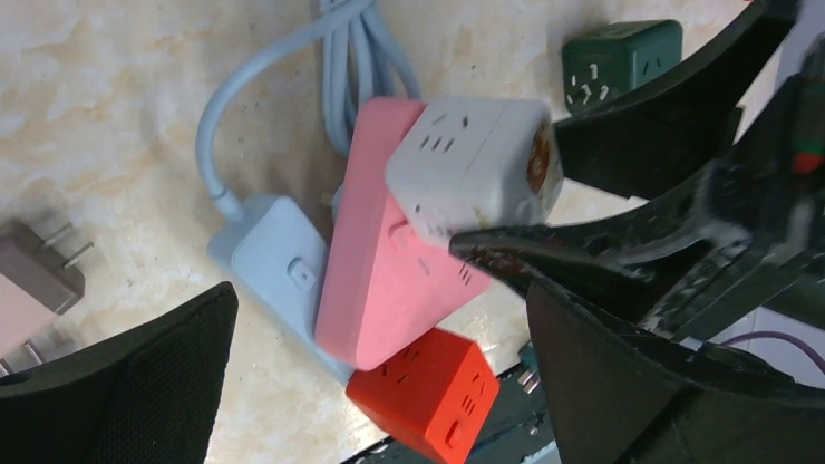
1. For a vector drawn from the grey cube adapter at (473,167) to the blue strip at (278,262) in image coordinates, does its horizontal component point right or left?
Left
2. Which way, rightward or leftward in the camera's view, must the blue strip at (278,262) be slid to knock into the grey cube adapter at (473,167)?
Rightward
3. Trimming the image upward from its lower edge, which of the grey cube adapter at (473,167) or the blue strip at (278,262) is the last to be trimmed off?
The grey cube adapter
